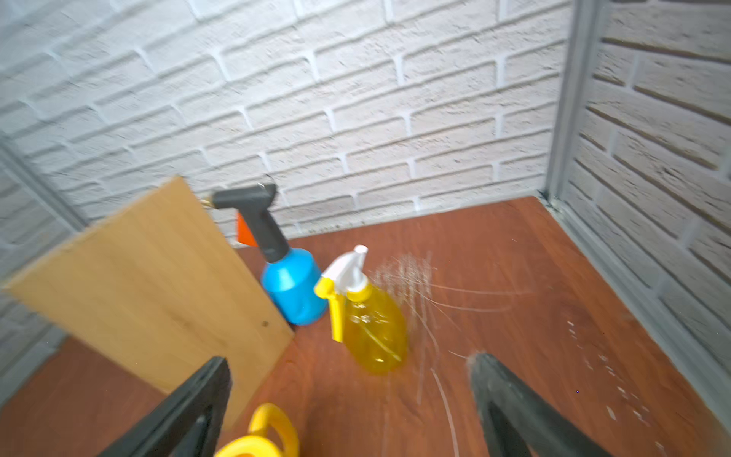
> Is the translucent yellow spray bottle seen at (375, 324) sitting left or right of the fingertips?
Right, I think.
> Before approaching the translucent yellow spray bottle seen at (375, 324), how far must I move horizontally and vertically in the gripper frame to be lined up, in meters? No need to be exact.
Shift 0.03 meters to the right and 0.16 meters down.
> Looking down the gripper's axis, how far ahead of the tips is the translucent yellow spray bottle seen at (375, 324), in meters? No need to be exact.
0.17 meters ahead.
